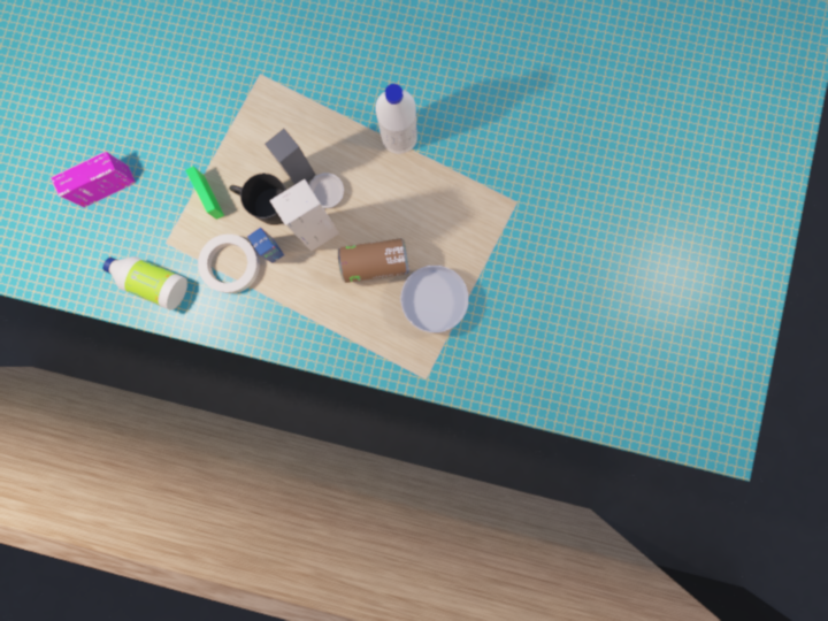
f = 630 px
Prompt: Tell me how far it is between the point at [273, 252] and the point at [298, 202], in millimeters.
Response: 179 millimetres

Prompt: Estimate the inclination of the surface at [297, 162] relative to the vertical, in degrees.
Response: 0°

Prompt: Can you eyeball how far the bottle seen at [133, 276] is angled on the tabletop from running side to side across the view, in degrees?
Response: 23°

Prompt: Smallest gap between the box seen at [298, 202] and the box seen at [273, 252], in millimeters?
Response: 46 millimetres

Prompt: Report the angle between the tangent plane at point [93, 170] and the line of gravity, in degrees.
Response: 89°

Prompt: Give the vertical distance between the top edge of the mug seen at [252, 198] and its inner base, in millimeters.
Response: 73 millimetres

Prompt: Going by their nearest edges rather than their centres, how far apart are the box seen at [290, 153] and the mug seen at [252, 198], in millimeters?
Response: 16 millimetres

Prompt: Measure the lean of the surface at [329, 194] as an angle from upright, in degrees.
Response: 90°

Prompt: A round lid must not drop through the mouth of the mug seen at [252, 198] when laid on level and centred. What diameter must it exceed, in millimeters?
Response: 79 millimetres

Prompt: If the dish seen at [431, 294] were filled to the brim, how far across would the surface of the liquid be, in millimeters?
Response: 119 millimetres

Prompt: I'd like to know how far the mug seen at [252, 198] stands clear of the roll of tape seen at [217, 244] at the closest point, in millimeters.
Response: 45 millimetres

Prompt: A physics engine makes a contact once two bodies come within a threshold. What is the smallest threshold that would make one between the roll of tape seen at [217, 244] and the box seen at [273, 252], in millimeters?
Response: 11 millimetres

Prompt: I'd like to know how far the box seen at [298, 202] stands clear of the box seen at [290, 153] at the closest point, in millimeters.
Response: 69 millimetres

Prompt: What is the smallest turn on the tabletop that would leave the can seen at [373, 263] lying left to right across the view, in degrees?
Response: 8°

